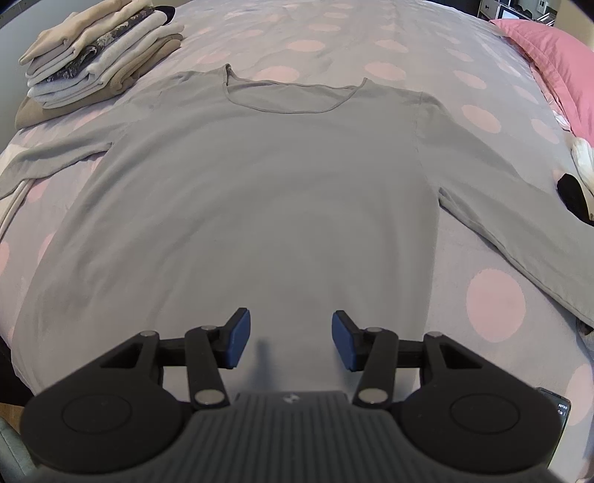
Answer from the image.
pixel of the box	Not visible.
farthest of the grey long-sleeved shirt at (260,178) and the spot at (492,106)	The spot at (492,106).
distance the spot at (465,323) to the spot at (298,379)	142 millimeters.
